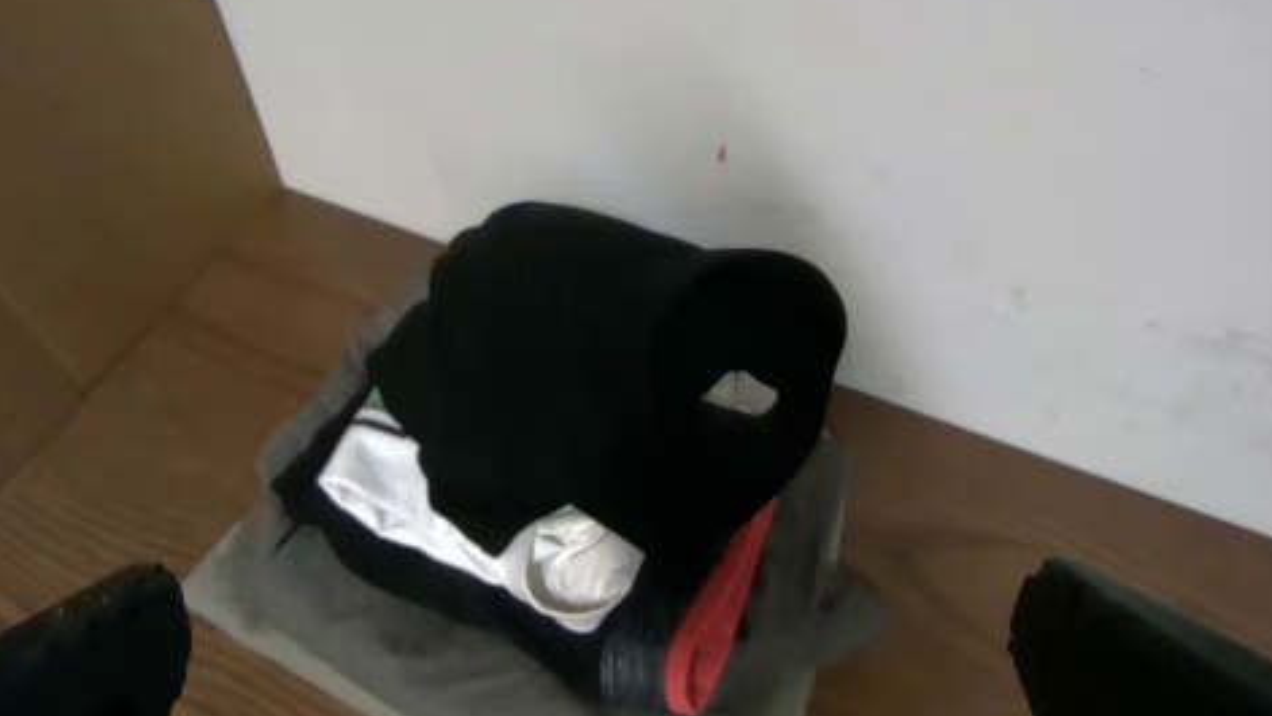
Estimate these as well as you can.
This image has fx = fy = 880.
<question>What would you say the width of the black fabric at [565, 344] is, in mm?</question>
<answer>approx. 222 mm</answer>
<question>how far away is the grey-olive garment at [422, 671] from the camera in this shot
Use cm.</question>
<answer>approx. 43.2 cm</answer>
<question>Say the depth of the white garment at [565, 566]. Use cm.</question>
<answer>approx. 43.1 cm</answer>
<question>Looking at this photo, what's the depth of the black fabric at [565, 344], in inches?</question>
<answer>approx. 17.7 in</answer>
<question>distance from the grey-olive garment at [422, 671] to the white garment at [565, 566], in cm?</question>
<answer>approx. 8.9 cm</answer>
